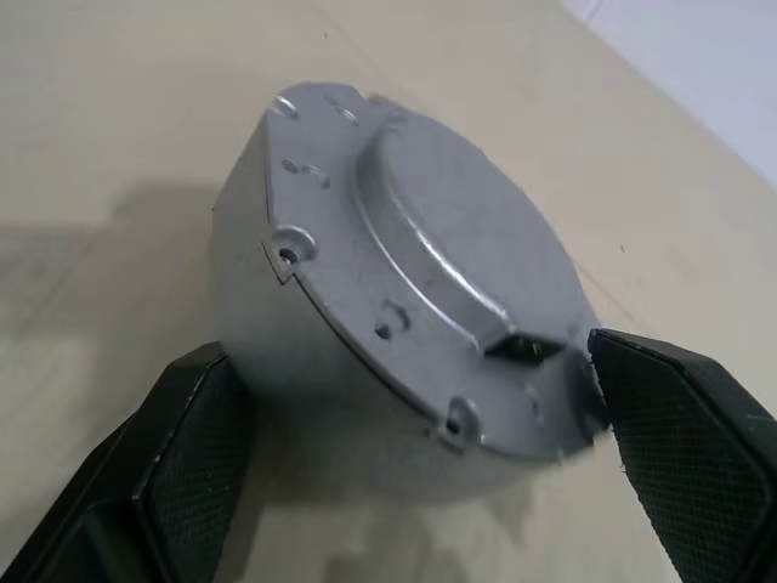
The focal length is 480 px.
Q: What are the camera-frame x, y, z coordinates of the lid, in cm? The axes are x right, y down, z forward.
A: (0.5, -0.6, 7.8)
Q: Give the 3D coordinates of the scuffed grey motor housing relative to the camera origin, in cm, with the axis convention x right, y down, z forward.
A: (0.2, 0.2, 7.4)
